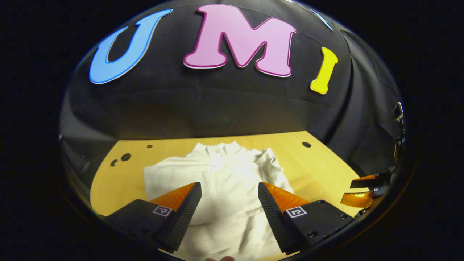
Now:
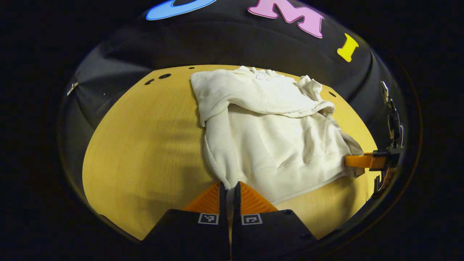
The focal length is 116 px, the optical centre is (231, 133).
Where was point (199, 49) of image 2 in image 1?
[151, 125]
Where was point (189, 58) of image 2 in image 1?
[145, 134]
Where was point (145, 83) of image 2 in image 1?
[111, 164]
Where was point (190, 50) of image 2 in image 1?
[143, 125]
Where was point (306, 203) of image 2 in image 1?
out of view
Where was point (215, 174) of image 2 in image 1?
out of view
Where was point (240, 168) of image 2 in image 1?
out of view
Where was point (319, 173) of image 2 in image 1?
out of view
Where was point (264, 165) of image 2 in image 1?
out of view
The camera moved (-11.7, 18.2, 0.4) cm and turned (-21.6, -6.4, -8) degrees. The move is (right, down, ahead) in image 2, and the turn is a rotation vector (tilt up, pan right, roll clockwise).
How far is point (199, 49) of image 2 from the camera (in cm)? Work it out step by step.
Same point in image 1: (151, 125)
Lens distortion: too large to triangulate
Estimated depth ≈ 35.3 cm
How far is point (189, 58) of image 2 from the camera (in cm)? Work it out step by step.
Same point in image 1: (145, 134)
Lens distortion: too large to triangulate
Estimated depth ≈ 39.5 cm
